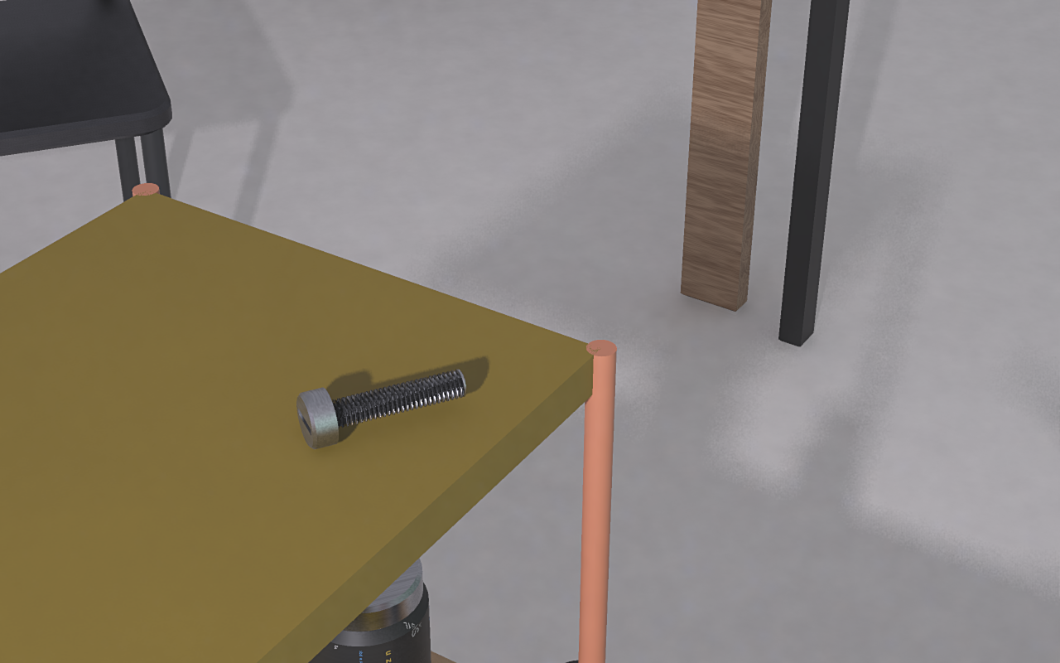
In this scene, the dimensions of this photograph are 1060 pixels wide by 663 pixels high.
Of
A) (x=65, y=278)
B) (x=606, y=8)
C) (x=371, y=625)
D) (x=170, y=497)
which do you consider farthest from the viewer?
(x=606, y=8)

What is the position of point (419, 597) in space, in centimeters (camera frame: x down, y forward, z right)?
(12.5, 82.5, -5.2)

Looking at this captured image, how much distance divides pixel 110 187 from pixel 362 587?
2470 millimetres

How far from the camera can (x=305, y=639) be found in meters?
0.504

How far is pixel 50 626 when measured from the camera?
49.7 cm

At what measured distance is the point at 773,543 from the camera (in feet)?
6.987

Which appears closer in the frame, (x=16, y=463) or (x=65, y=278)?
(x=16, y=463)

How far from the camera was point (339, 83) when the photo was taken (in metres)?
3.231

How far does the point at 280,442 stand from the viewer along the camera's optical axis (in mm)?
571

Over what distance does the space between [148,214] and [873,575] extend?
152.9 centimetres

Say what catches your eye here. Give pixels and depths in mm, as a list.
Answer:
- bolt (371,404): 569 mm

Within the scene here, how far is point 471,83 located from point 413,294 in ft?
8.606

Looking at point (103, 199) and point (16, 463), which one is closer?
point (16, 463)

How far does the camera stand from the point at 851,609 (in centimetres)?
203.0

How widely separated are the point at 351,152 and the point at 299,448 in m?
2.465

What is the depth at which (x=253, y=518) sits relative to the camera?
53.8cm

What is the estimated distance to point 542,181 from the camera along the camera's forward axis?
290.9 cm

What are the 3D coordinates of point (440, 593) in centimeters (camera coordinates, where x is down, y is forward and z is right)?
(30.8, 205.1, -10.6)
